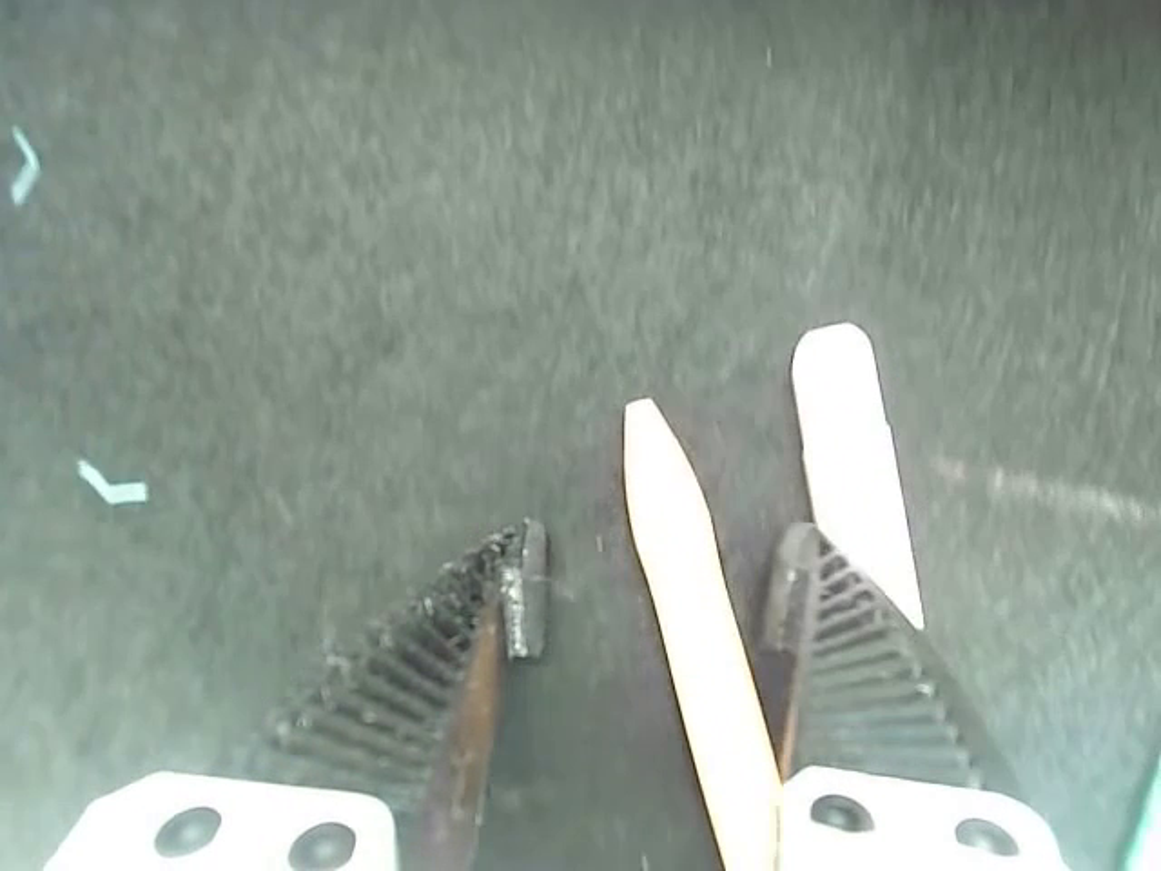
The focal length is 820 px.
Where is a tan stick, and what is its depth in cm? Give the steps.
Position in the image: (690, 626)
Edges: (665, 646), (736, 627)
Apparent span = √((736 - 665)² + (646 - 627)²) = 73 px
Real span ≈ 1.0 cm
Depth = focal length · real span / apparent span = 820 · 1.0 / 73 = 11.2 cm
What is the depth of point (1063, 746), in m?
0.122
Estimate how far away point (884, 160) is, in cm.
11.7
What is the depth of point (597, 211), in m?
0.114
